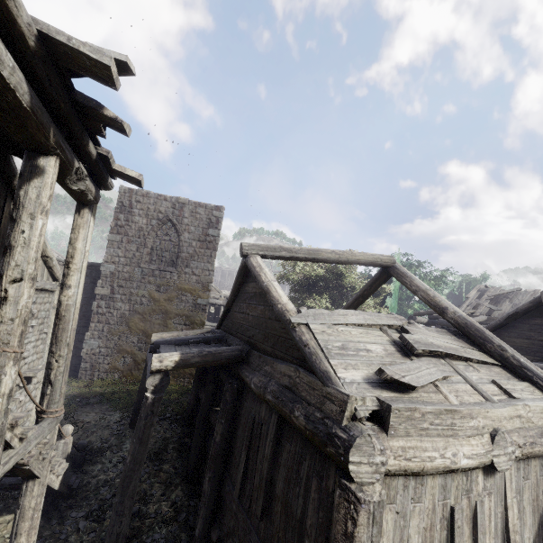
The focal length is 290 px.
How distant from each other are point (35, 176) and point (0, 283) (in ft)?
5.44

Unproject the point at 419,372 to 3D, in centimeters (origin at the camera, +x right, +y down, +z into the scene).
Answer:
(237, 162, 462)

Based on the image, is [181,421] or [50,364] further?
[181,421]

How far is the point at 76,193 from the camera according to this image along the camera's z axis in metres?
5.80

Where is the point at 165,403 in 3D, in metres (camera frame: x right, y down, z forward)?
(-4.83, 6.01, 13.08)

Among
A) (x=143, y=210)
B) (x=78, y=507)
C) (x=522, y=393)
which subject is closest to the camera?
(x=522, y=393)

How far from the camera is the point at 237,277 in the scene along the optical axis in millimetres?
8657

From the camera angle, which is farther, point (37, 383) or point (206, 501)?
point (37, 383)

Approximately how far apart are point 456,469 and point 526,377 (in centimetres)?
317

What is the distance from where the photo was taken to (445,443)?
393 centimetres

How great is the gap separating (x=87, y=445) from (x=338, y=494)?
1005cm

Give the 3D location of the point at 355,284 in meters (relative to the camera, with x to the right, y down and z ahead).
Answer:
(7.78, 1.17, 26.77)

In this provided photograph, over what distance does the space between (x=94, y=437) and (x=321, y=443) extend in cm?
992

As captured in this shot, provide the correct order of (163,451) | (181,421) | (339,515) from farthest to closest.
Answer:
(181,421) > (163,451) > (339,515)

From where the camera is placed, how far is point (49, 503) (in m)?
7.67

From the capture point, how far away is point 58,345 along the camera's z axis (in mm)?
6176

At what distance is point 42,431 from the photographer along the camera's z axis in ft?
18.1

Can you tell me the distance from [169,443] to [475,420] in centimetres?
982

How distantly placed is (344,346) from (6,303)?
17.0 ft

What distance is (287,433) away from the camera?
4.86 meters

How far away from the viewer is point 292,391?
16.3ft

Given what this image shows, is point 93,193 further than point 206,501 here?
No

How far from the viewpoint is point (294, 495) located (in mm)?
4174
